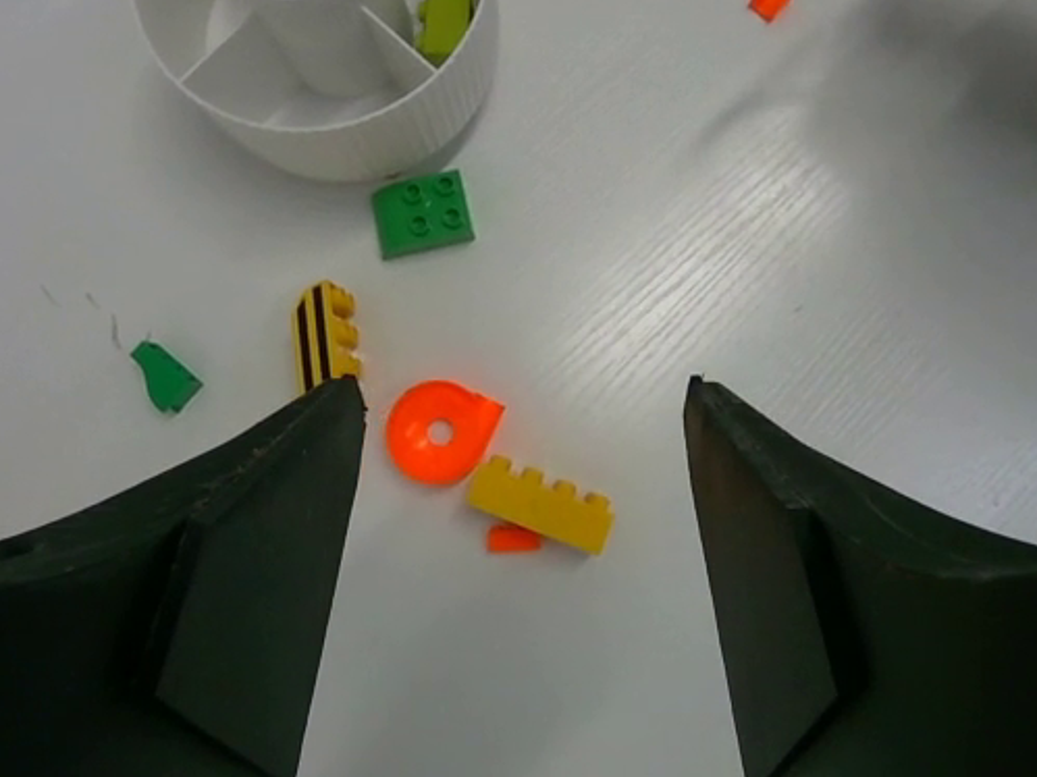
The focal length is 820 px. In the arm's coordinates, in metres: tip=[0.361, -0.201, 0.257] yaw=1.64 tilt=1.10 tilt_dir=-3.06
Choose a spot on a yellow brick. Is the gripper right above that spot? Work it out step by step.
Yellow brick: pixel (518, 499)
Going straight down, the gripper lands at: (554, 455)
Offset right in the image ≈ -0.015 m
Offset up in the image ≈ -0.020 m
Image right, in the arm's axes = (cos(yaw), sin(yaw)) = (cos(1.64), sin(1.64)) = (-0.069, 0.998)
Image up, in the arm's axes = (-sin(yaw), cos(yaw)) = (-0.998, -0.069)
Move = offset right × image right + offset up × image up = -0.015 × (-0.069, 0.998) + (-0.020) × (-0.998, -0.069) = (0.021, -0.014) m
Target = tip + move = (0.361, -0.201) + (0.021, -0.014) = (0.382, -0.215) m
Distance to move = √(0.021² + (-0.014)²) = 0.025 m
Lined up (within 0.02 m)? 0.025 ≥ 0.02, so no
